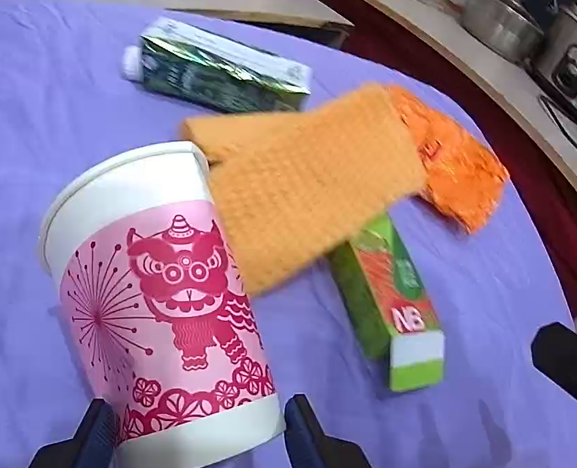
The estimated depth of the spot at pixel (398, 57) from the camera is 0.71 m.
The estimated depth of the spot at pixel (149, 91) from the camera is 0.29 m.
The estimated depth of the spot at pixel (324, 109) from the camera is 0.22 m.
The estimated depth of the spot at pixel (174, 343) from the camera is 0.09 m.
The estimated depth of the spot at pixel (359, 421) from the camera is 0.18 m.
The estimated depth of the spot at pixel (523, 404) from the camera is 0.24 m.
